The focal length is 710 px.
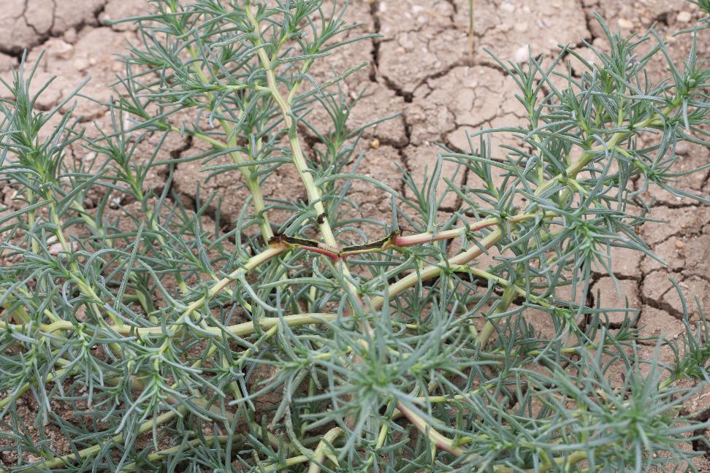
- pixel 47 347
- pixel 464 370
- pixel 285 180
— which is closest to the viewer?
pixel 47 347

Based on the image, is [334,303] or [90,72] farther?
[90,72]

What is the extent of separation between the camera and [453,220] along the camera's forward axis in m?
2.18

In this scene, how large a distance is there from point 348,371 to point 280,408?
1.51 ft

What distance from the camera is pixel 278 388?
102 inches

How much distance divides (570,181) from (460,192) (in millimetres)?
312

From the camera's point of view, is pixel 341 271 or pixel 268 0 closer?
pixel 341 271

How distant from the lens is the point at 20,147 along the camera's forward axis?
217cm

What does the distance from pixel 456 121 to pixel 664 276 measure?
1.25m

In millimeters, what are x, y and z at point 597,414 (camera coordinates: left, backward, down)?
(-530, -1551, 390)

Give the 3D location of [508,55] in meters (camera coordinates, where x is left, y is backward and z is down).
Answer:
(-0.83, -3.84, -0.98)

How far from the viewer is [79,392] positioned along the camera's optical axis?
107 inches

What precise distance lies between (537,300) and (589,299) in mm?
989

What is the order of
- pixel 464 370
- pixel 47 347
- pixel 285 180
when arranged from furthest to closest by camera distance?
pixel 285 180
pixel 464 370
pixel 47 347

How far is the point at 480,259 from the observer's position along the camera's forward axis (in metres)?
3.09

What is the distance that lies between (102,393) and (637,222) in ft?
5.59

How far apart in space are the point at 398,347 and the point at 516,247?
2.61 feet

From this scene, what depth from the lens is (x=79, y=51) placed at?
388 cm

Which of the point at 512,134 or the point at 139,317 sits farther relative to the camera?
the point at 512,134

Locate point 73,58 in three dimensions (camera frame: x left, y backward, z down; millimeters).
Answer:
(1526, -3852, -968)

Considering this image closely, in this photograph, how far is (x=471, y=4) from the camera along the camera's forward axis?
3723 mm

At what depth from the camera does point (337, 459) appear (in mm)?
1999

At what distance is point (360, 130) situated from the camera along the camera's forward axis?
2.78 meters
